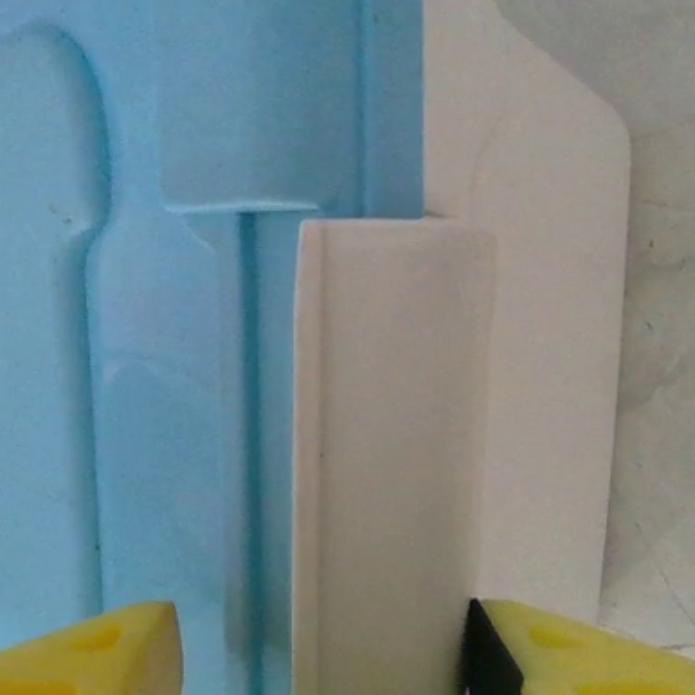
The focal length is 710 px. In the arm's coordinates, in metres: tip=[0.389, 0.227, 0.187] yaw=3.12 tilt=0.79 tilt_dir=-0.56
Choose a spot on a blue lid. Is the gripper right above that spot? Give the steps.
Blue lid: pixel (40, 161)
Spot straight below the gripper: (321, 638)
Offset right in the image ≈ -0.055 m
Offset up in the image ≈ 0.069 m
Image right, in the arm's axes = (cos(yaw), sin(yaw)) = (cos(3.12), sin(3.12)) = (-1.000, 0.022)
Image up, in the arm's axes = (-sin(yaw), cos(yaw)) = (-0.022, -1.000)
Move = offset right * image right + offset up * image up = -0.055 * (-1.000, 0.022) + 0.069 * (-0.022, -1.000) = (0.053, -0.070) m
Goal = tip + move = (0.389, 0.227) + (0.053, -0.070) = (0.442, 0.157) m
Length of the move = sqrt(0.053^2 + (-0.070)^2) = 0.088 m
Lined up (within 0.02 m)? 0.088 >= 0.02, so no
